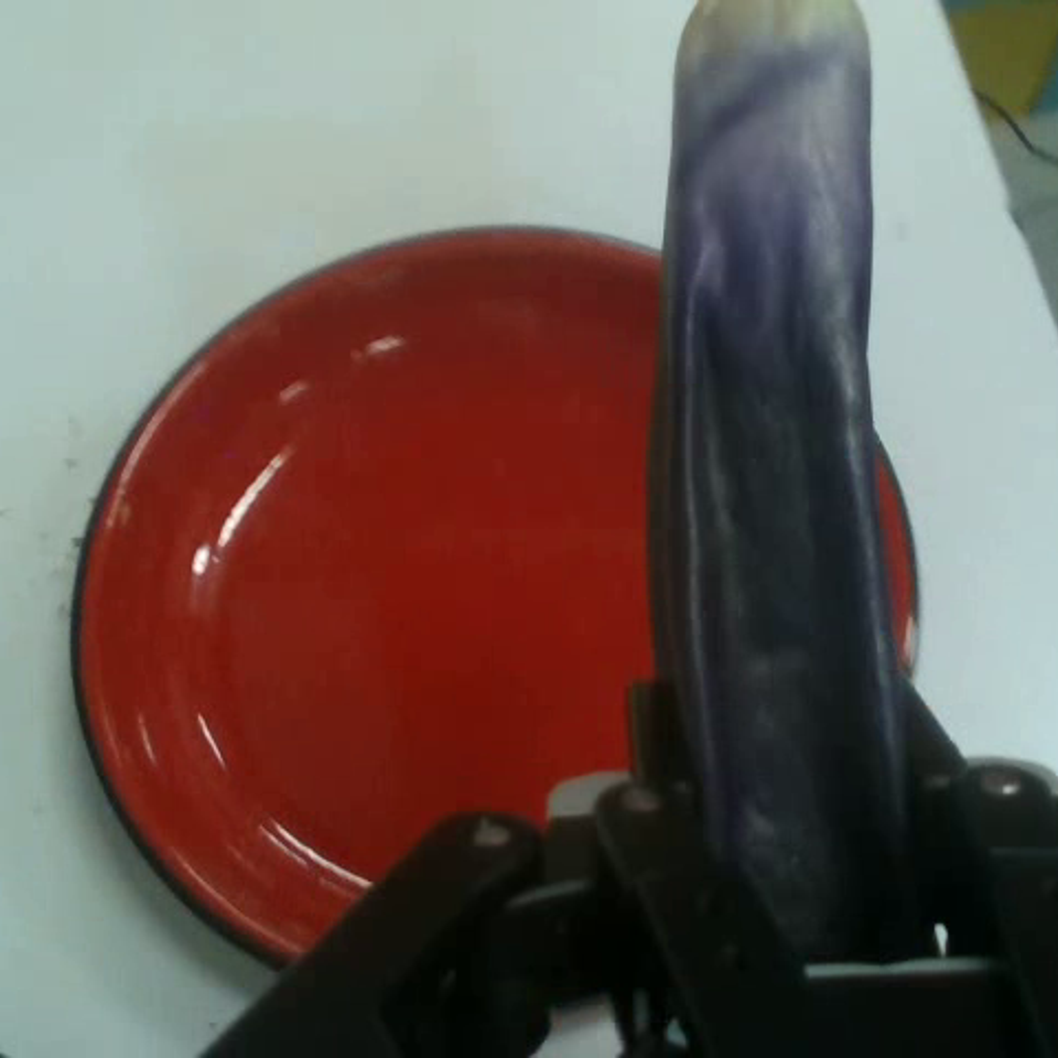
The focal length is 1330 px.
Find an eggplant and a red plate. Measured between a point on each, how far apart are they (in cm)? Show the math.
Eggplant: at (770, 589), depth ≈ 15.9 cm
Red plate: at (362, 622), depth ≈ 41.5 cm
Offset in the image plane ≈ 8.4 cm
Depth offset = 41.5 - 15.9 = 25.6 cm
Distance = √(offset in the image plane² + depth offset²) = √(8.4² + 25.6²) = 26.9 cm
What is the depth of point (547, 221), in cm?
47.6
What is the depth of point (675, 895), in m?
0.114
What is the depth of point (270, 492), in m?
0.432
